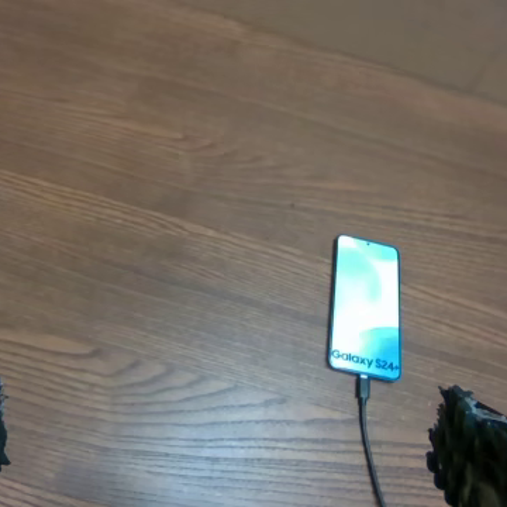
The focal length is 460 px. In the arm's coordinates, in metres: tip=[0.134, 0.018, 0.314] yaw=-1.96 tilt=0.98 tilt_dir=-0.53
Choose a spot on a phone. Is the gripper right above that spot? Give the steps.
Phone: pixel (366, 330)
Spot straight below the gripper: (139, 484)
Error right in the picture ≈ 0.218 m
Error up in the picture ≈ 0.147 m
Picture right, in the arm's axes = (cos(yaw), sin(yaw)) = (cos(-1.96), sin(-1.96)) = (-0.379, -0.925)
Picture up, in the arm's axes = (-sin(yaw), cos(yaw)) = (0.925, -0.379)
Move = error right · picture right + error up · picture up = 0.218 · (-0.379, -0.925) + 0.147 · (0.925, -0.379) = (0.053, -0.257) m
Goal = tip + move = (0.134, 0.018) + (0.053, -0.257) = (0.187, -0.239) m
Distance to move = √(0.053² + (-0.257)²) = 0.262 m
Lined up (within 0.02 m)? 0.262 ≥ 0.02, so no
